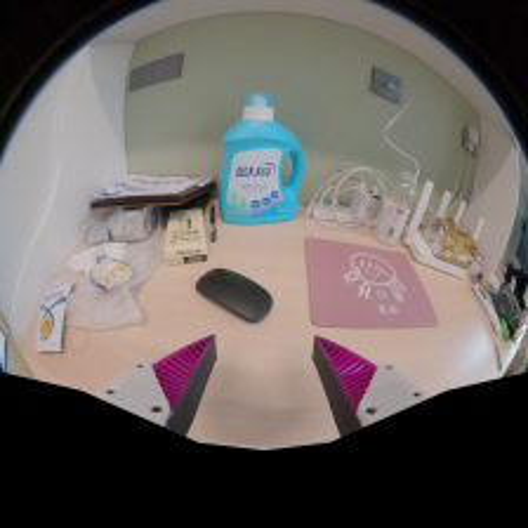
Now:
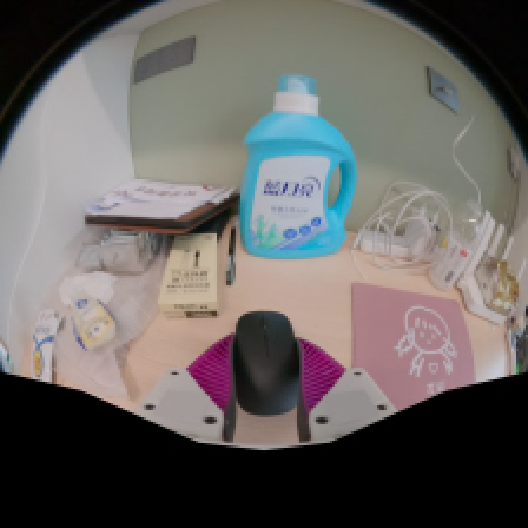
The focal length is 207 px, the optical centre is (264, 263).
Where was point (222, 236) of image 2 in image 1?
[205, 211]
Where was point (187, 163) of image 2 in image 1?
[173, 159]
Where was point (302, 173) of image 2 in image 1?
[263, 160]
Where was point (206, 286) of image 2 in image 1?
[198, 238]
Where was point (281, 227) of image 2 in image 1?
[249, 199]
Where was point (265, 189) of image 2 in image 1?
[237, 173]
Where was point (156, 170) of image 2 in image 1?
[147, 166]
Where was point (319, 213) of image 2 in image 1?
[276, 188]
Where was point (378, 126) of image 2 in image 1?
[323, 122]
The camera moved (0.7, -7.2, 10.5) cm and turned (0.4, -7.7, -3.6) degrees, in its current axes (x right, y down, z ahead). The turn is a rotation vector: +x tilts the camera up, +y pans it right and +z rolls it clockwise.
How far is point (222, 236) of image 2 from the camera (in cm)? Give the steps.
Same point in image 1: (205, 211)
Lens distortion: small
Without the rotation = (205, 211) rotated by (-0.4, 7.7, 3.6) degrees = (237, 211)
Parallax in y = 211 − 236 = -25 px
Pixels from centre = 211 − 263 = -52 px
Depth = (focal length × move down − pixels from centre × move ahead) ÷ parallax = (207 × (-7.2) − (-52) × 10.5) ÷ (-25) = (-1490.4 − (-546)) ÷ (-25) = -944.4 ÷ (-25) = 37.8 cm
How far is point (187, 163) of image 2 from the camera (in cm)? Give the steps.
Same point in image 1: (173, 159)
Lens distortion: too large to triangulate
Depth by eye ≈ 39.3 cm
